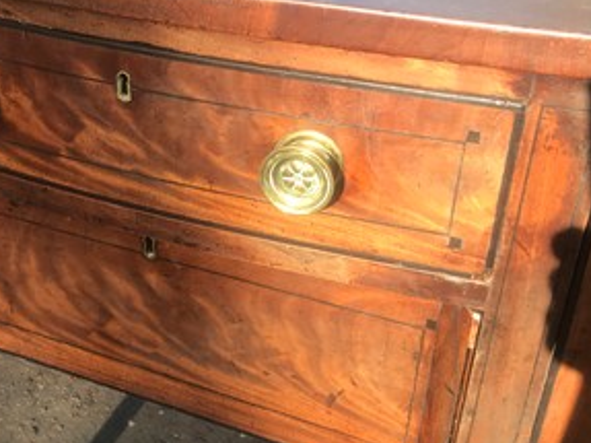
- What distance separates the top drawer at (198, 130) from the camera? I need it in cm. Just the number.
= 114.7
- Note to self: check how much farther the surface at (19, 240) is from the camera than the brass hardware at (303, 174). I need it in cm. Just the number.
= 21.1
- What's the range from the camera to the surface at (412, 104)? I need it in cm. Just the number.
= 106.2
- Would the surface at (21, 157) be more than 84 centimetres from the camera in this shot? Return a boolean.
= true
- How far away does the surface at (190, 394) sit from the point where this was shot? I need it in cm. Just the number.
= 130.3
